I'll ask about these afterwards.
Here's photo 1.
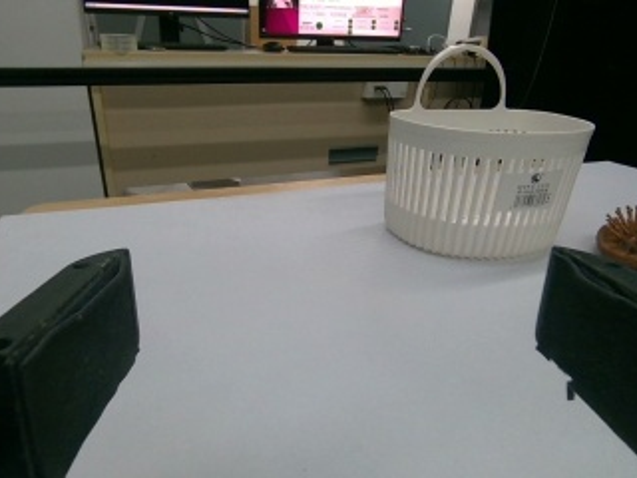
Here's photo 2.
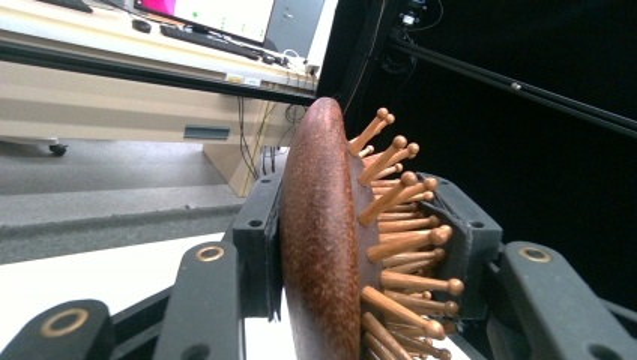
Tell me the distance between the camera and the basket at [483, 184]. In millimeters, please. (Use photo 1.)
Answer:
The depth is 321 mm.
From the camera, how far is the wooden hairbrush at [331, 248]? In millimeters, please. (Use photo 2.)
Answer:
It's roughly 69 mm from the lens.
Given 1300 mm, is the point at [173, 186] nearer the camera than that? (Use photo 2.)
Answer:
no
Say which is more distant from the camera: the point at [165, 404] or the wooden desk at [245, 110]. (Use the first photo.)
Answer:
Farther: the wooden desk at [245, 110]
